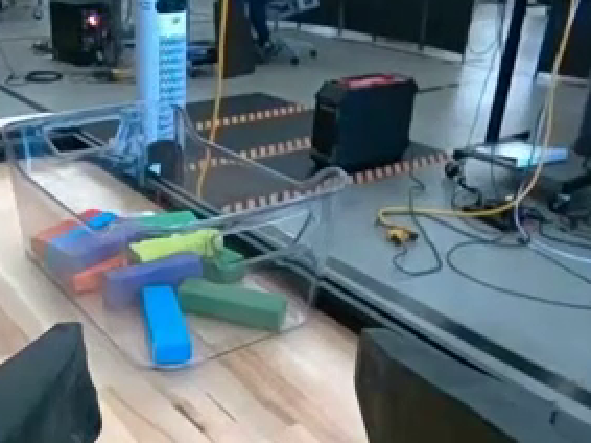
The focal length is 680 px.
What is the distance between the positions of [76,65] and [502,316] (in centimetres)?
398.2

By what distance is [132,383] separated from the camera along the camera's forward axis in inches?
16.05

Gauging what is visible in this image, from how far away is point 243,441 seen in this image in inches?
14.75

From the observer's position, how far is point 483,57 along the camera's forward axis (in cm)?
524.3

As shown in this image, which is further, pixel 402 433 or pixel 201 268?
pixel 201 268

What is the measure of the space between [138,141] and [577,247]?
8.923 ft

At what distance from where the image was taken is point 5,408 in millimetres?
69

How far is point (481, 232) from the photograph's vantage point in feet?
10.167

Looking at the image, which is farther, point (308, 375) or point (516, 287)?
point (516, 287)

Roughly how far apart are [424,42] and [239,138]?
211.8 centimetres

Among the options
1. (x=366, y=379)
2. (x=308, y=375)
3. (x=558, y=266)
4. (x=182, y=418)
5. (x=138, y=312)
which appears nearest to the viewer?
(x=366, y=379)

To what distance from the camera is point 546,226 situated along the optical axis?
10.648ft

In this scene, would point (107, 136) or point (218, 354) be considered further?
point (107, 136)

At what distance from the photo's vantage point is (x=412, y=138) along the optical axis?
4.060 meters

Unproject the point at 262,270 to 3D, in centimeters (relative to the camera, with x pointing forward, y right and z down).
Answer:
(55.3, -2.9, 4.0)

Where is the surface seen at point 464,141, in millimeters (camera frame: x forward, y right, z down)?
(4060, 920, -449)

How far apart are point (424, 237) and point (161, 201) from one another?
2.450 m

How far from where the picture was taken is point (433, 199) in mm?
3385

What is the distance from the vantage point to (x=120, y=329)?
0.461 meters

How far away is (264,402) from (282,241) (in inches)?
7.03

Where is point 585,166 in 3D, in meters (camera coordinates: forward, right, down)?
(3.774, 1.441, -0.278)

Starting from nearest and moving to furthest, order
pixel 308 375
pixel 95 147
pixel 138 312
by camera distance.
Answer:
pixel 308 375 → pixel 138 312 → pixel 95 147

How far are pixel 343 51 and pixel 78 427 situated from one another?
19.413 feet
